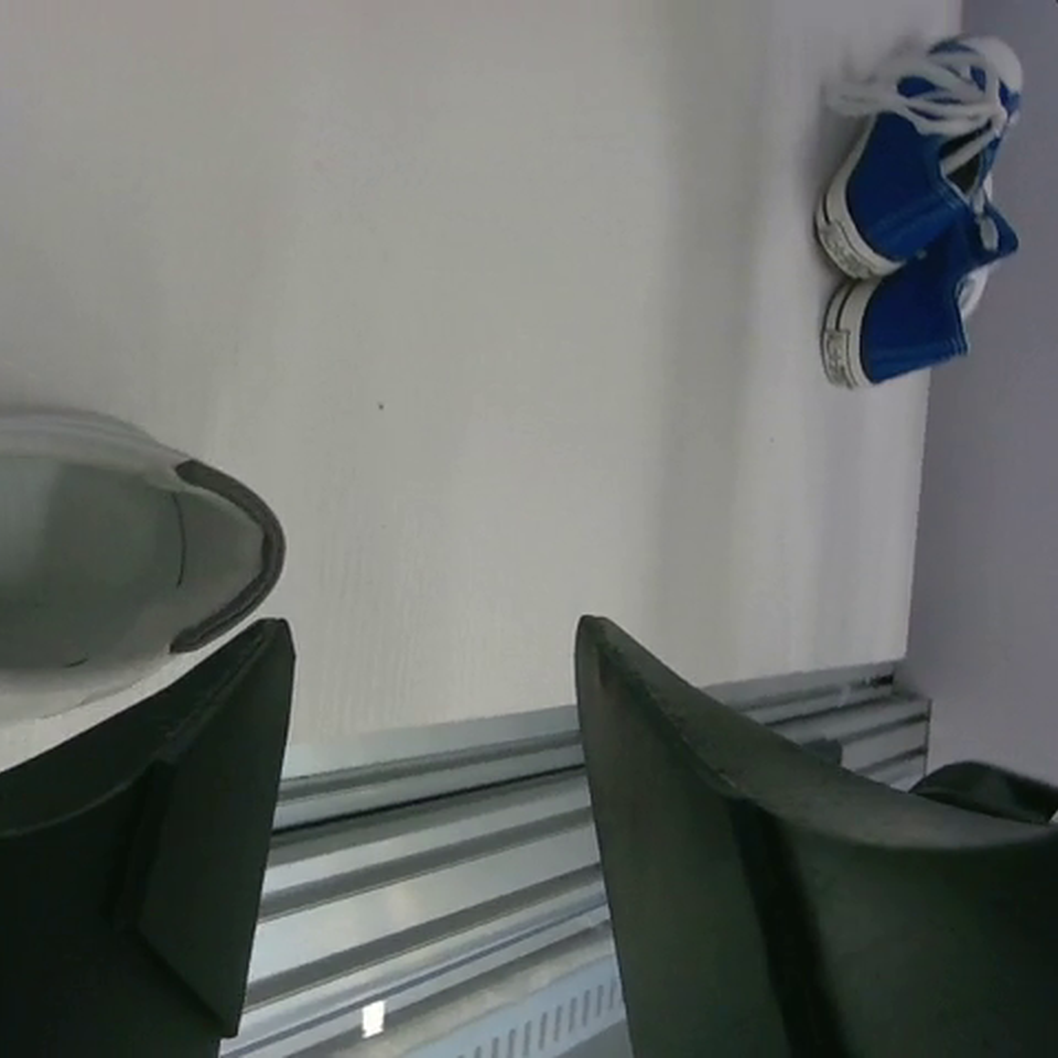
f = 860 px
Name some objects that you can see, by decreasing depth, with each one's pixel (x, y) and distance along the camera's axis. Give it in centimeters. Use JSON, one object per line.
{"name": "blue sneaker", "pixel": [873, 331], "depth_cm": 53.6}
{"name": "blue sneaker", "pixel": [924, 155], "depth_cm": 49.2}

